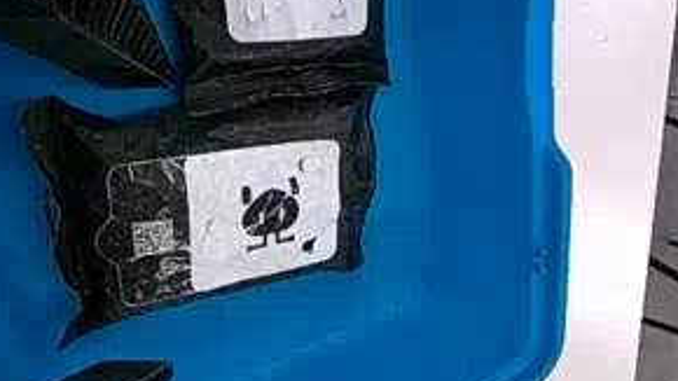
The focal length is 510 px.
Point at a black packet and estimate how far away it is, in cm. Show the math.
Location: (211, 206)
Edges: (54, 222), (375, 167)
Span in the image = √((375 − 54)² + (222 − 167)²) = 326 px
Actual span ≈ 12.7 cm
Distance from the camera = focal length × actual span ÷ span in the image = 510 × 12.7 ÷ 326 = 19.9 cm
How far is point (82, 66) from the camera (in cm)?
14.8
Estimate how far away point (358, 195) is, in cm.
22.6
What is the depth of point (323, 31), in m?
0.192
